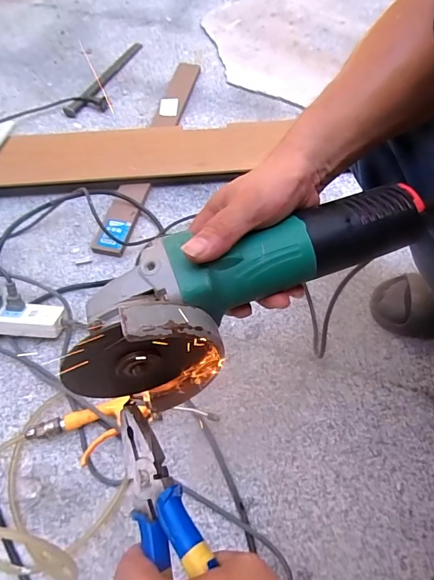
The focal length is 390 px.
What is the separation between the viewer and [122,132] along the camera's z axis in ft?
2.887

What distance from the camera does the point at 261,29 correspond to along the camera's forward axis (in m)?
1.136

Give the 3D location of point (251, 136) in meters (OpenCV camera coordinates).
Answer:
(0.080, -0.347, 0.863)

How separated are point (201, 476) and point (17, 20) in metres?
1.480

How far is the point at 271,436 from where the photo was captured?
0.617 m

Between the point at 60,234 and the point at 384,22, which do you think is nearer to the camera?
the point at 384,22

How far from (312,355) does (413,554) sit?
292mm

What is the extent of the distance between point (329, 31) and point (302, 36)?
3.18 inches

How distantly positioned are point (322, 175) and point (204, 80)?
2.855 ft

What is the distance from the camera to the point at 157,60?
1.104 m

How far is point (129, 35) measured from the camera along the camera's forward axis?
1155mm

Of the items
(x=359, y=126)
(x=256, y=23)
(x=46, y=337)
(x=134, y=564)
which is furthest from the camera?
(x=256, y=23)

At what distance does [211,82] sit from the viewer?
1040 millimetres

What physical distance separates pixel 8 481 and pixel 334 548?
18.87 inches

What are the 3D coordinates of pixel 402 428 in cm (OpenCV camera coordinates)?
(28.6, 21.0, 60.8)

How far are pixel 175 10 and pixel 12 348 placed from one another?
1.174 metres

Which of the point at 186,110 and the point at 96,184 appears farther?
the point at 186,110

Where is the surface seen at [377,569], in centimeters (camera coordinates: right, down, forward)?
(21.2, 36.4, 53.5)

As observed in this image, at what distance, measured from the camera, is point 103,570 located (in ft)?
1.828

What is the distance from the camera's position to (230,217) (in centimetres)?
26.8

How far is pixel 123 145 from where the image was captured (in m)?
0.848

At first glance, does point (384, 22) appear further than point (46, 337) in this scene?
No

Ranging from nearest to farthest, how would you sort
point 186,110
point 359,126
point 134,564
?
1. point 134,564
2. point 359,126
3. point 186,110
